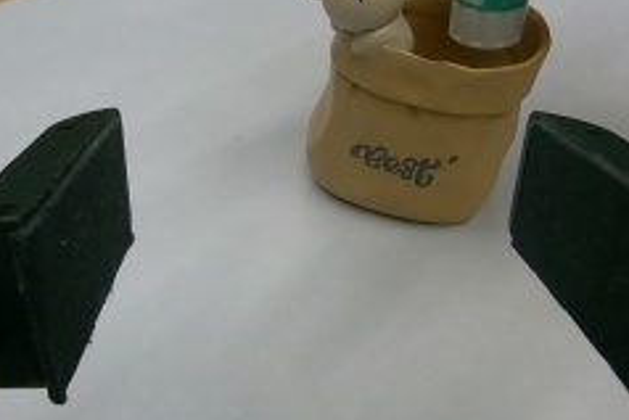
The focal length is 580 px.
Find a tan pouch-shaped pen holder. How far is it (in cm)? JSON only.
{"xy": [413, 117], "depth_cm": 20.4}
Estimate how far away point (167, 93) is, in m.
0.307
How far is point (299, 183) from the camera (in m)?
0.257
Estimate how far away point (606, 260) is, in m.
0.087
